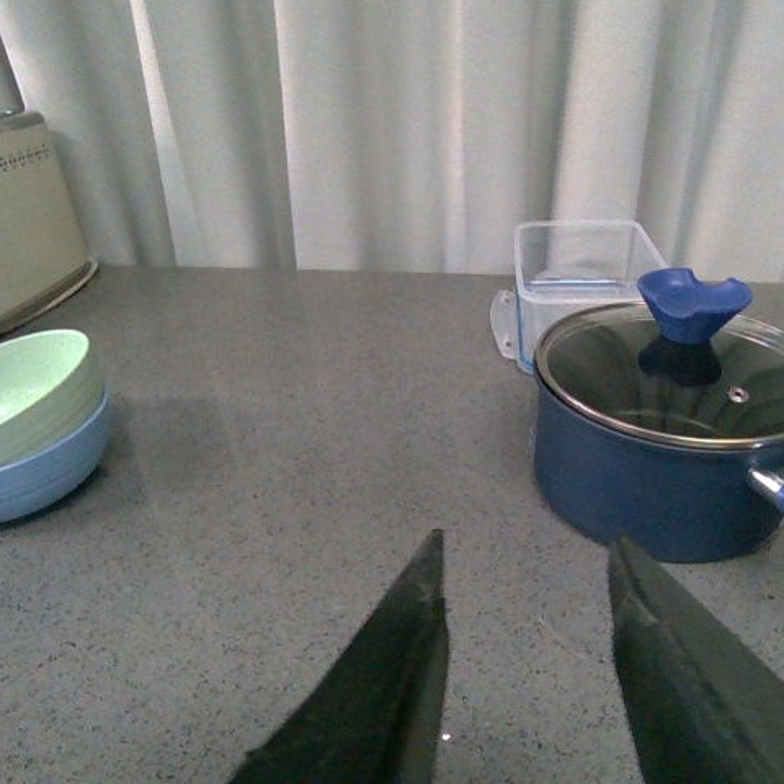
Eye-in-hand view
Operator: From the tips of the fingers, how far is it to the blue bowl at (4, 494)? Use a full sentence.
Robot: The gap between the jaw tips and the blue bowl at (4, 494) is about 37.0 centimeters.
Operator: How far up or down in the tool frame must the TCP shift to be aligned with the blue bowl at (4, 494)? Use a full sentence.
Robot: In the gripper's frame, the vertical correction needed to align with the blue bowl at (4, 494) is 15.6 centimeters down.
